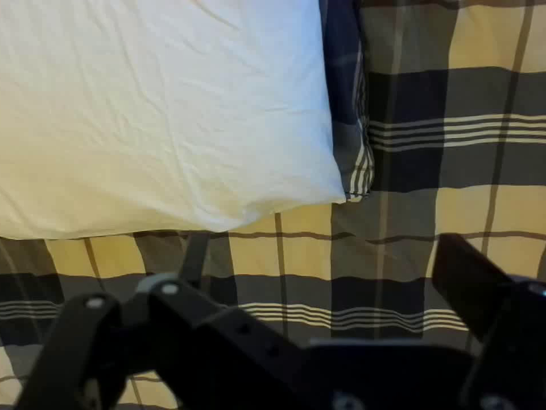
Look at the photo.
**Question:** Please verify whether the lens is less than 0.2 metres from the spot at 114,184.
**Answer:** no

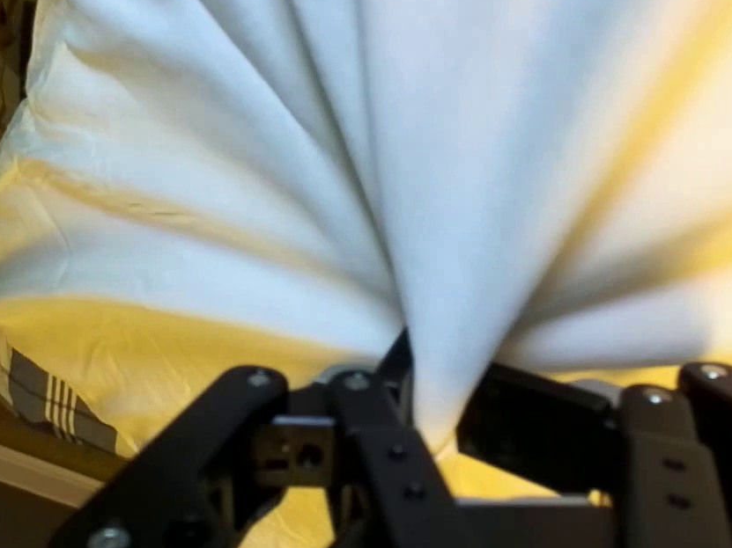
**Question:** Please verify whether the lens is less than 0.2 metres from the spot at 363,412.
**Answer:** yes

